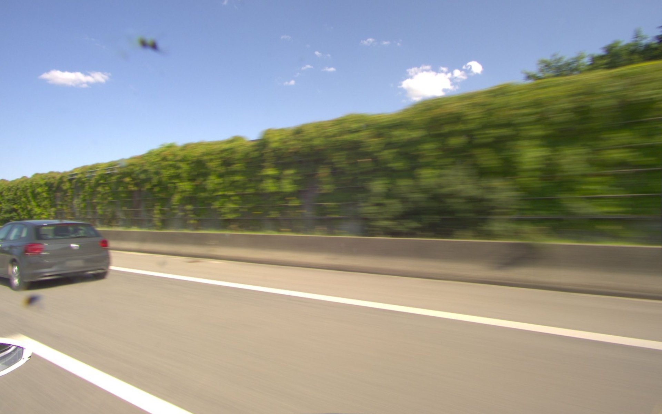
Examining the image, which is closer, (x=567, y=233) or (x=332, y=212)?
(x=567, y=233)

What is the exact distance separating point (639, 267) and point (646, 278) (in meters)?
0.20

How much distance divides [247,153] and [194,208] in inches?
172

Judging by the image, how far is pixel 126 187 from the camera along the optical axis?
18694 millimetres

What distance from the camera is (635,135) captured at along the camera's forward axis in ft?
24.2

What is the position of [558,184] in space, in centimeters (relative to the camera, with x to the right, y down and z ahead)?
(550, -68, 819)

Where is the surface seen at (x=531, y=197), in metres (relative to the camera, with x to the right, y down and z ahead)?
(4.97, -0.37, 8.42)

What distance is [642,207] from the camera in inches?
295

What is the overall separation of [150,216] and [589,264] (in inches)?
719

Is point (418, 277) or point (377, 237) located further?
point (377, 237)

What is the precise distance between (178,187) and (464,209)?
1300 centimetres

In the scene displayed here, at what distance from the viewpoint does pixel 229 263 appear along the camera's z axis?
10.8 metres

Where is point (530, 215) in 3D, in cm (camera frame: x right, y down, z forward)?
(500, 6, 850)

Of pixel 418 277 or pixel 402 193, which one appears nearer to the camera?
pixel 418 277

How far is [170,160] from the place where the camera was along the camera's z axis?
15933 mm

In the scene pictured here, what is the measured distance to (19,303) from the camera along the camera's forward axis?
5.91 meters

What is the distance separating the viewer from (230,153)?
13878mm

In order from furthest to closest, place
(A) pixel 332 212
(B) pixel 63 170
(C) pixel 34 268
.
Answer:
(B) pixel 63 170, (A) pixel 332 212, (C) pixel 34 268

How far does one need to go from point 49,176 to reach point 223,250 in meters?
20.1

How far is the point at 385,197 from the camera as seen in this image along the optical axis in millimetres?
10486

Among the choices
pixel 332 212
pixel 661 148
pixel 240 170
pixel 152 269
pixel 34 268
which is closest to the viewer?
pixel 34 268

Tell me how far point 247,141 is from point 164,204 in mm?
6481

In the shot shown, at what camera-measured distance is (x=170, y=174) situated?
16.1m
